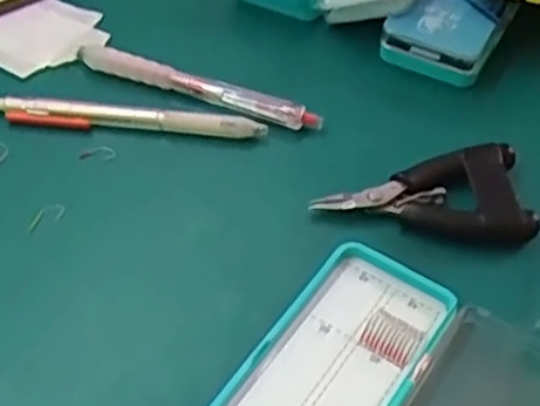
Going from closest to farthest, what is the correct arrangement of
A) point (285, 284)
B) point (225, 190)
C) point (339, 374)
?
point (339, 374), point (285, 284), point (225, 190)

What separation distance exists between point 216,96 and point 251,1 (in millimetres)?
85

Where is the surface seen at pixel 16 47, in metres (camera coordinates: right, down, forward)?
(-0.140, -0.086, 0.429)

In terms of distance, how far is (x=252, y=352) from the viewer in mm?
296

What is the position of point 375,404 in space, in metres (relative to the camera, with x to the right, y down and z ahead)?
(0.039, 0.075, 0.281)

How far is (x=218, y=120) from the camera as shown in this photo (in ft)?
1.232

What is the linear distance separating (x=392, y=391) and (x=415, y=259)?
6.3 centimetres

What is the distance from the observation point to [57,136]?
0.383m

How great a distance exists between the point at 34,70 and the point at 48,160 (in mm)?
64

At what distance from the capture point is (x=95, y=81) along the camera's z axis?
0.412 metres

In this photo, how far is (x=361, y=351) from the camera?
0.298 meters

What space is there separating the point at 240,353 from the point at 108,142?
0.136m

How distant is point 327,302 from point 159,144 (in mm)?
122

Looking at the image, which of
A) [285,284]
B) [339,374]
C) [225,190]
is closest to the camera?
[339,374]

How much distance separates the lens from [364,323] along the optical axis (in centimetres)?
30.4

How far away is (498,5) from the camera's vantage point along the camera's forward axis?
0.400m

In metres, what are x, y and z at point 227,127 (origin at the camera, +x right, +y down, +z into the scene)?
(-0.021, -0.037, 0.375)

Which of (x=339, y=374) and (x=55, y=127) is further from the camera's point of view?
(x=55, y=127)

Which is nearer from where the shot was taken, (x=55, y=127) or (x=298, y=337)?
(x=298, y=337)

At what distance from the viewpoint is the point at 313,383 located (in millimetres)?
289

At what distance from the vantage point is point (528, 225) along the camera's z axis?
1.084 feet

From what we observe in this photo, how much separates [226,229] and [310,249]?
4.2cm

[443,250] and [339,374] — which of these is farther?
[443,250]
